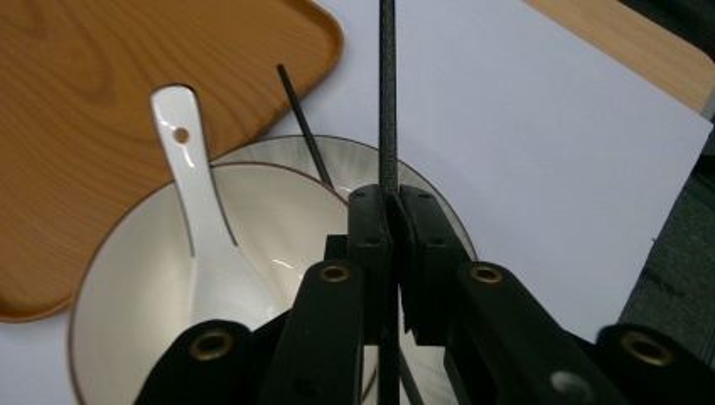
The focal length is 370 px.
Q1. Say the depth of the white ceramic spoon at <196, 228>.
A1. 150 mm

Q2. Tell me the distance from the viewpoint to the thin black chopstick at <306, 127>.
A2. 202 mm

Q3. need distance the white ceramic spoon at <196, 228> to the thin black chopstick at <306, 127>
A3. 83 mm

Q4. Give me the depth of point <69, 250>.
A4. 202 mm

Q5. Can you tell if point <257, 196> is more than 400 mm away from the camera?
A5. No

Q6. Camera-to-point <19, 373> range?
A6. 181 mm

